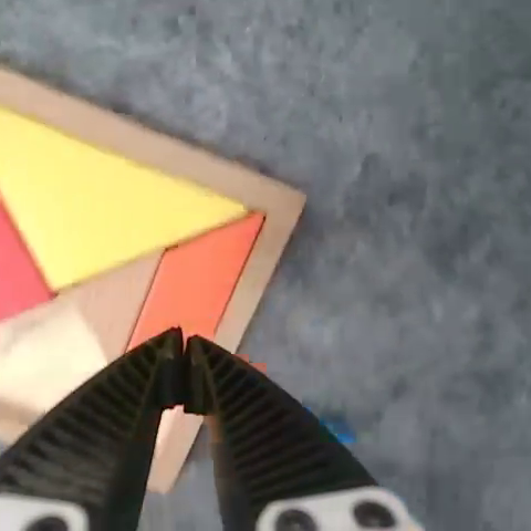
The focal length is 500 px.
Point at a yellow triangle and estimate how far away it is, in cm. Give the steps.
Pixel: (89, 210)
Edges: (44, 275), (96, 147)
Span in the image = sqrt((96 - 44)^2 + (275 - 147)^2) = 138 px
True span: about 4.3 cm
Distance from the camera = focal length * true span / span in the image = 500 * 4.3 / 138 = 15.6 cm
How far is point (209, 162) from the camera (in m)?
0.152
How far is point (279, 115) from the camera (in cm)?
15.7
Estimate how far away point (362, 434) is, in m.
0.188
